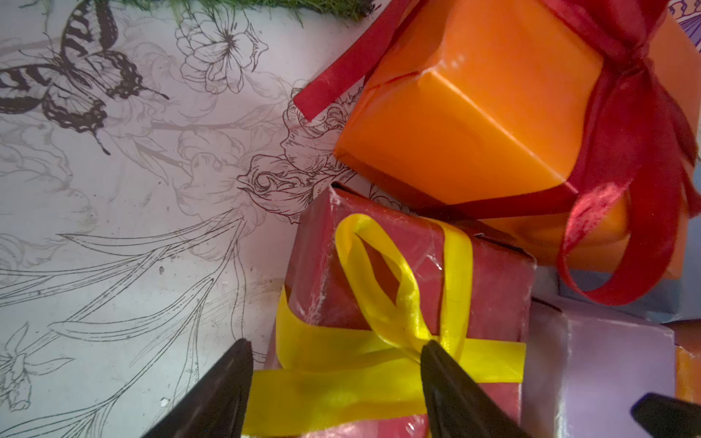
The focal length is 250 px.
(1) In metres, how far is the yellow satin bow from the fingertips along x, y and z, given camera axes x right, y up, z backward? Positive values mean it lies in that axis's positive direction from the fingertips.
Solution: (0.004, -0.008, 0.000)
